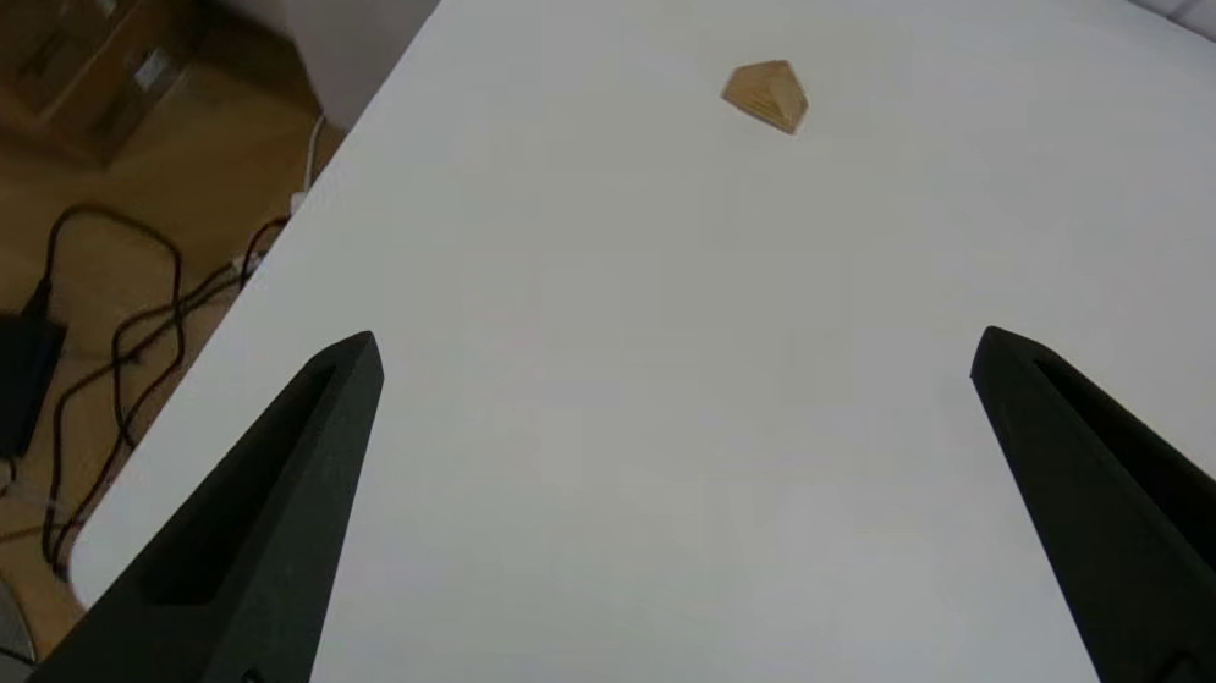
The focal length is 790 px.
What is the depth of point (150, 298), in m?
1.115
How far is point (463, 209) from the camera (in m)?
0.417
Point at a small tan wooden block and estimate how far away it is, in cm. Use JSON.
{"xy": [763, 88], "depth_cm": 44.3}
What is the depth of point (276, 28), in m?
1.180
